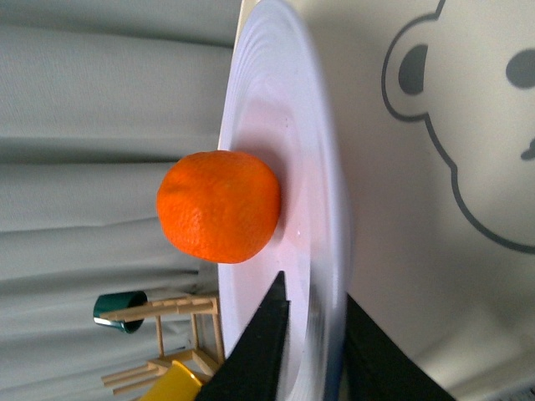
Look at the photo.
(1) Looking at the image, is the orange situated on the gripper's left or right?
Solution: Left.
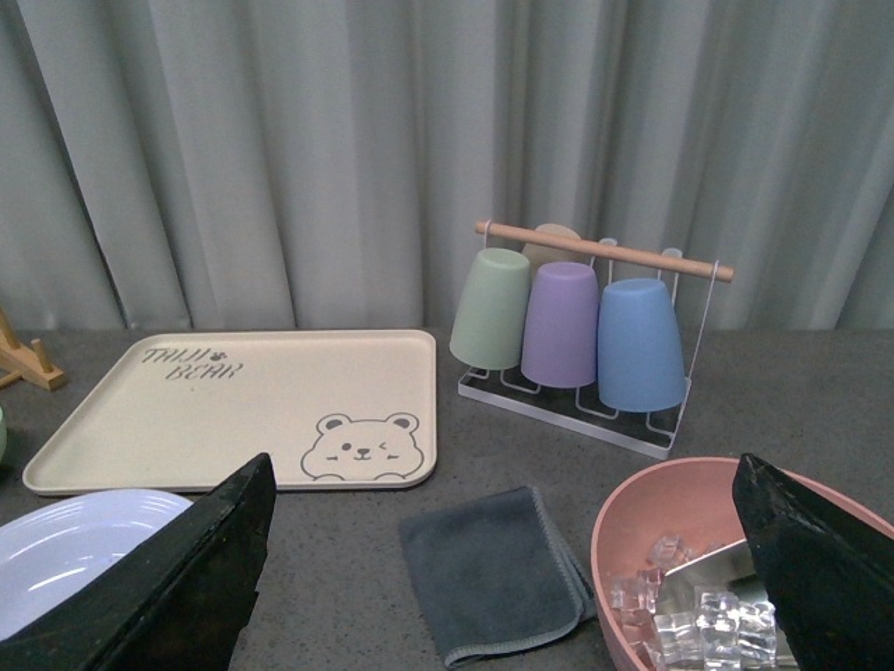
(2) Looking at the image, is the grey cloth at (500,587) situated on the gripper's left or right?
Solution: Right.
